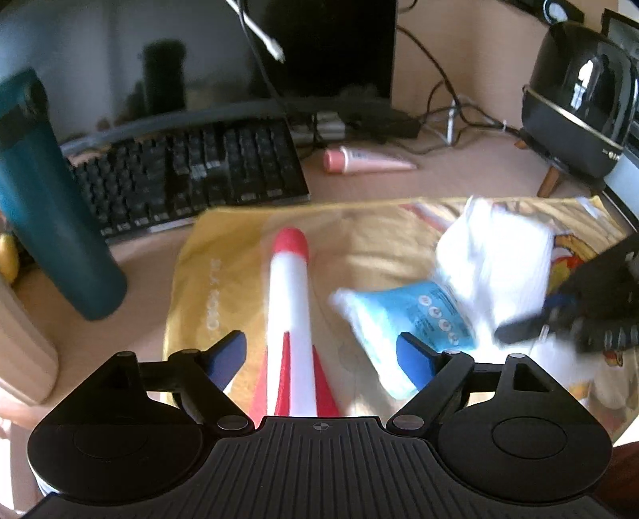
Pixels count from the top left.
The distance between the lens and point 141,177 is 28.0 centimetres.
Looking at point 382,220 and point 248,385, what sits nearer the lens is point 248,385.
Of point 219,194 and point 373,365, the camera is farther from point 219,194.
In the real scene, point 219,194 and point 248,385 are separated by 19.1 centimetres, point to point.
